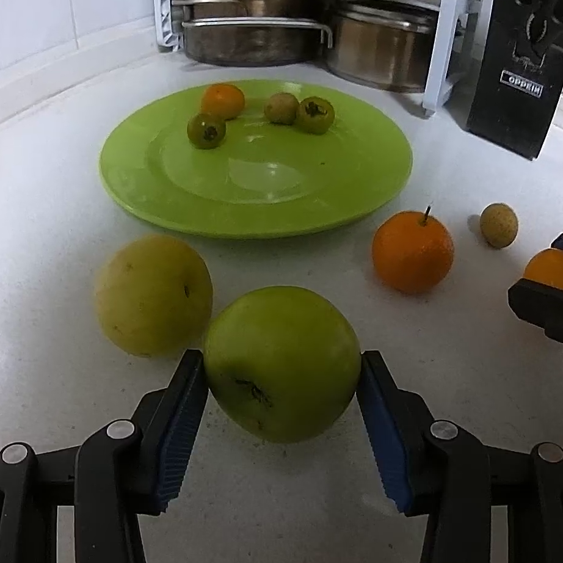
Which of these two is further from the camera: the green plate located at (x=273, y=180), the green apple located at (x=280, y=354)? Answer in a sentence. Measured from the camera, the farther of the green plate located at (x=273, y=180) and the green apple located at (x=280, y=354) is the green plate.
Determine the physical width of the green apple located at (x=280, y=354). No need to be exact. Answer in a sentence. In reality, the green apple located at (x=280, y=354) is 4 centimeters wide.
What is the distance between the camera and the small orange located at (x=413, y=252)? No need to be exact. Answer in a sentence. The camera depth at the small orange located at (x=413, y=252) is 16 centimeters.
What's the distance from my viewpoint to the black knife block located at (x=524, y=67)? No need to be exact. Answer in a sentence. From where the picture was taken, the black knife block located at (x=524, y=67) is about 26 centimeters away.
